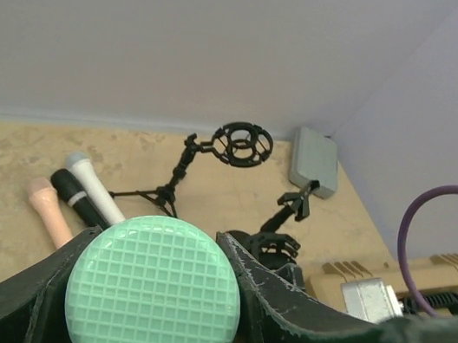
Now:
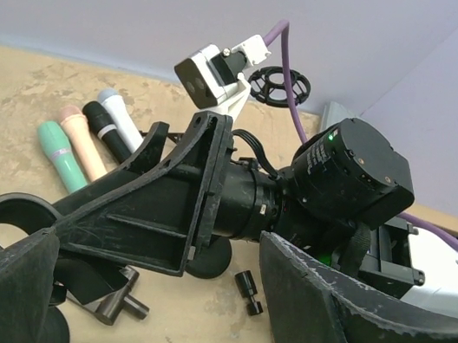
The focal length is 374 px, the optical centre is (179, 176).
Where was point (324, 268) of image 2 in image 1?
on the gripper
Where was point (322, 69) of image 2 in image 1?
[289, 100]
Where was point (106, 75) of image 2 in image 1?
[72, 133]
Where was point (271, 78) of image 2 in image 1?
[234, 136]
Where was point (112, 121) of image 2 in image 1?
[81, 188]
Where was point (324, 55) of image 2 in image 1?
[289, 87]
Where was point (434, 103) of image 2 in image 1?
[400, 124]
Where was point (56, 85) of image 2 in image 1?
[22, 152]
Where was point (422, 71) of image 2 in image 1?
[386, 92]
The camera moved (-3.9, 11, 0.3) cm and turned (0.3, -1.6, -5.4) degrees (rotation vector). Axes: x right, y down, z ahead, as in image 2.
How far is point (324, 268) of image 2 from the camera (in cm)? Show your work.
In image 1: it moves with the camera, so can't triangulate
Depth by eye ≈ 10.3 cm
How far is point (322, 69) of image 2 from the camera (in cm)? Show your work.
In image 1: (289, 100)
Lens distortion: small
Corrected for the turn = (289, 100) rotated by (-0.3, 1.6, 5.4) degrees = (307, 113)
Disparity in y = 113 - 69 = 44 px
Pixels from centre = 113 - 176 = -63 px
Depth = (focal length × move down - pixels from centre × move ahead) / disparity = (374 × 11 - (-63) × 0.3) / 44 = (4114 - (-18.9)) / 44 = 4132.9 / 44 = 93.9 cm
